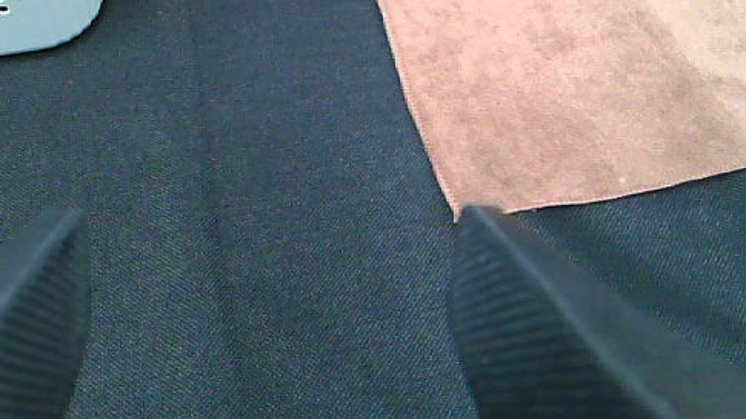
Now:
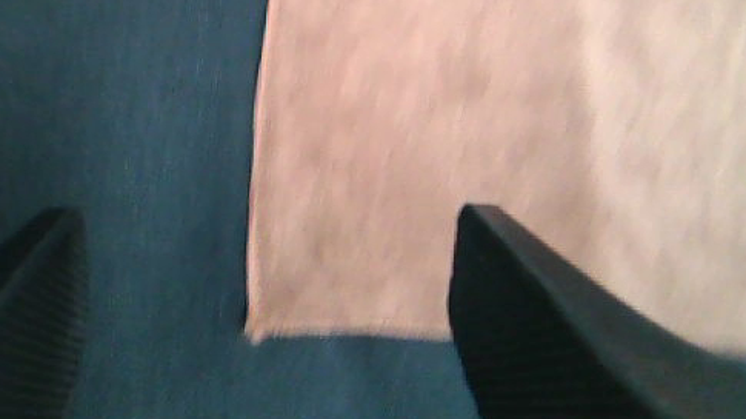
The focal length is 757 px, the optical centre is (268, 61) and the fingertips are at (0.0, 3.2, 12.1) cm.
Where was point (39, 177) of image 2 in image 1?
[295, 178]
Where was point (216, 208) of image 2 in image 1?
[408, 164]
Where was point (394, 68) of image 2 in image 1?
[495, 54]
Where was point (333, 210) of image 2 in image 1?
[488, 143]
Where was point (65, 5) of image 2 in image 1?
[274, 96]
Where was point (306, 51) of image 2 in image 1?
[427, 63]
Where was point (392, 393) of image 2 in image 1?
[590, 237]
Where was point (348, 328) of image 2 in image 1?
[531, 206]
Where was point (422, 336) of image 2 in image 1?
[598, 199]
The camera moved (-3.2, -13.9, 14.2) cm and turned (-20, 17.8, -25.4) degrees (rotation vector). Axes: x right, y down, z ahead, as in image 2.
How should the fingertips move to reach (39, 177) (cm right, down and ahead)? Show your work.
Same point in image 1: (295, 178)
Lens distortion: small
Corrected for the turn = (295, 178) rotated by (20, -17.8, 25.4) degrees = (63, -137)
Shift in y = -137 - 177 = -314 px
Pixels from centre = -137 - 61 = -198 px
Depth = (focal length * move down - pixels from centre * move ahead) / shift = (757 * (-13.9) - (-198) * 14.2) / (-314) = (-10522.3 - (-2811.6)) / (-314) = -7710.7 / (-314) = 24.6 cm
Right of the camera = (x - centre x) * depth / focal length = (39 - 268) * 24.6 / 757 = -7.4 cm
Down from the camera = (y - centre y) * depth / focal length = (177 - 61) * 24.6 / 757 = 3.8 cm
Offset = (right, down, depth) - fingertips = (-7.4, 3.8, 24.6) - (0.0, 3.2, 12.1) = (-7.4, 0.6, 12.5) cm
Would closing now pinch that exact spot? no
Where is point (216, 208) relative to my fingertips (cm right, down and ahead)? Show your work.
Same point in image 1: (408, 164)
Lens distortion: small
Corrected for the turn = (408, 164) rotated by (20, -17.8, 25.4) degrees = (177, -98)
Shift in y = -98 - 208 = -306 px
Pixels from centre = -98 - 61 = -159 px
Depth = (focal length * move down - pixels from centre * move ahead) / shift = (757 * (-13.9) - (-159) * 14.2) / (-306) = (-10522.3 - (-2257.8)) / (-306) = -8264.5 / (-306) = 27.0 cm
Right of the camera = (x - centre x) * depth / focal length = (216 - 268) * 27.0 / 757 = -1.9 cm
Down from the camera = (y - centre y) * depth / focal length = (208 - 61) * 27.0 / 757 = 5.2 cm
Offset = (right, down, depth) - fingertips = (-1.9, 5.2, 27.0) - (0.0, 3.2, 12.1) = (-1.9, 2.0, 14.9) cm
Would closing now pinch that exact spot? no
